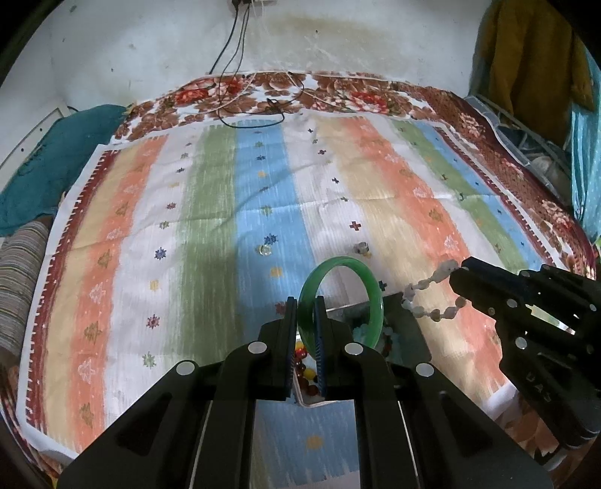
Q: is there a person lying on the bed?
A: No, nobody is lying on the bed.
Q: Looking at this photo, is the surface at <435, 150> farther from the camera than the surface at <501, 241>? Answer yes or no.
A: yes
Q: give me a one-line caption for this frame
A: Black gripper arms hold a ring-shaped bangle and a beaded bracelet above a striped cloth on a bed.
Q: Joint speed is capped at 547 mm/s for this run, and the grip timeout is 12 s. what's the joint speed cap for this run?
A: The joint speed cap is 547 mm/s.
Q: is the striped cloth at pixel <210, 211> further away than 28 centimeters from cam
Answer yes or no.
A: yes
Q: Range to the floral bedspread at pixel <338, 96> in cm? Tell me briefly.
A: About 73 centimeters.
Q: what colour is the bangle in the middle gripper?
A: The bangle is green.
